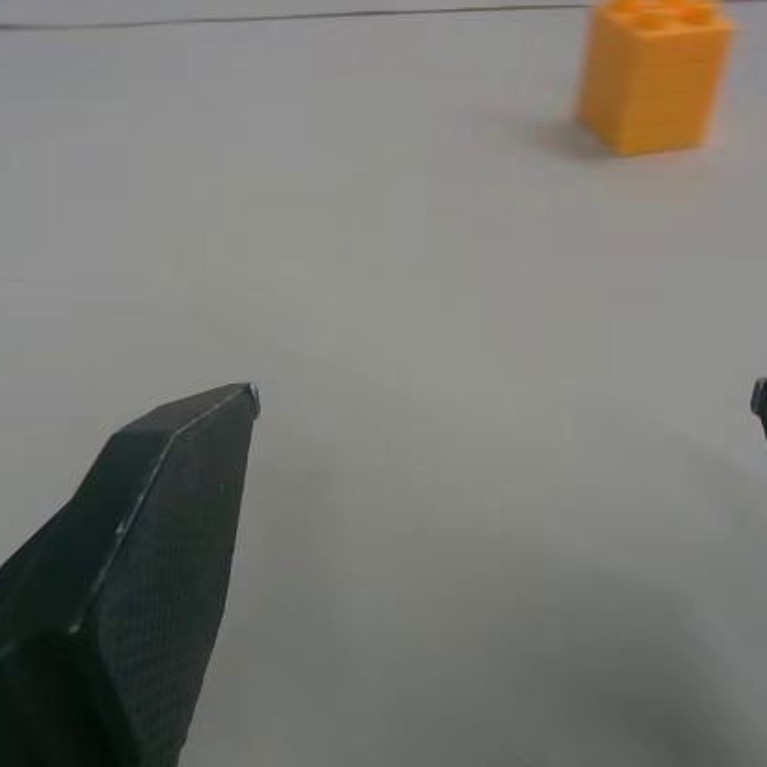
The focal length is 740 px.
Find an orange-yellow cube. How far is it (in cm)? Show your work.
Location: (656, 60)
Endpoints: (585, 57), (719, 80)
Span in the image = sqrt((719 - 585)^2 + (80 - 57)^2) = 136 px
Actual span: about 4.0 cm
Depth = focal length * actual span / span in the image = 740 * 4.0 / 136 = 21.8 cm
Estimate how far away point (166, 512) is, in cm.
6.9
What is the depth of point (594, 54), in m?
0.219
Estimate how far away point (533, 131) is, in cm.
23.3
